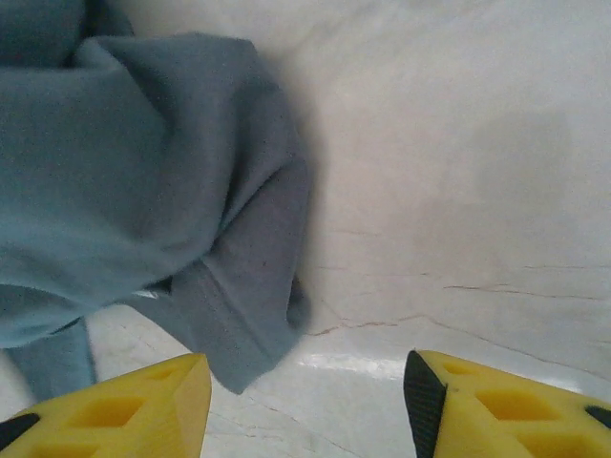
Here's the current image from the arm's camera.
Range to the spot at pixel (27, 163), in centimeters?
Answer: It's 11.4 cm away.
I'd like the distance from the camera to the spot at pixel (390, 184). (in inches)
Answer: Roughly 5.8 in.
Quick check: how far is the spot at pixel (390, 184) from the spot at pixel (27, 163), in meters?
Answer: My estimate is 0.124 m.
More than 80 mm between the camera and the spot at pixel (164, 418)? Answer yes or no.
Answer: No.
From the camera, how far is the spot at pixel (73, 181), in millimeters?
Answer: Looks like 123 mm.
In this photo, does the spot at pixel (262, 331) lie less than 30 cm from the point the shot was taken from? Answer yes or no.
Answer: Yes.
